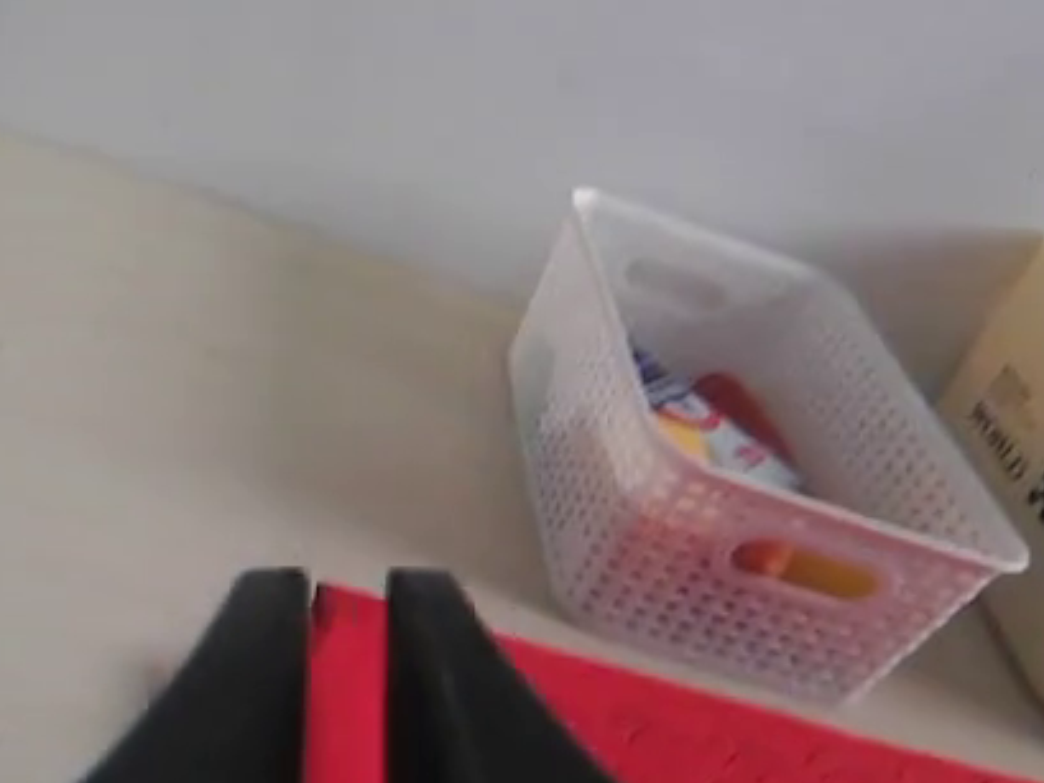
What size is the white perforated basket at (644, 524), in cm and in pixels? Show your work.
Physical size: about 21.1 cm
Edges: (511, 382), (1024, 560)
Size in the image = sqrt((1024 - 511)^2 + (560 - 382)^2) = 543 px
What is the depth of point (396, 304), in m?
0.602
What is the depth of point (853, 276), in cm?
62.9
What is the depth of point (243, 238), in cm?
60.1
